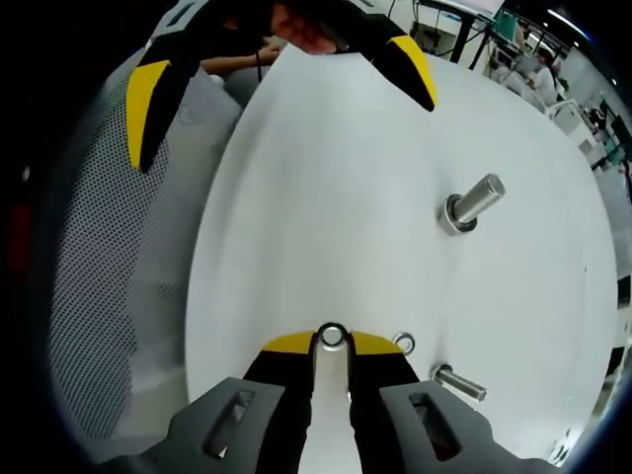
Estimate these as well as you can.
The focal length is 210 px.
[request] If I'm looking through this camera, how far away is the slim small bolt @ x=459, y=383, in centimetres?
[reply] Roughly 9.3 cm from the viewpoint.
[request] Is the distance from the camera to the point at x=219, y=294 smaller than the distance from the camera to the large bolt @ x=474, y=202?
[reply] Nope.
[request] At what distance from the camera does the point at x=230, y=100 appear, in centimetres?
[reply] Close to 20.1 cm.
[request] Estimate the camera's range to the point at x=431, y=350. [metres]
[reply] The camera is 0.134 m from the point at x=431, y=350.
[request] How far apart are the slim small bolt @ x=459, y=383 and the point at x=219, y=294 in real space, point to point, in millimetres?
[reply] Roughly 192 mm in a straight line.
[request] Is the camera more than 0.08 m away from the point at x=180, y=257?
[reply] Yep.
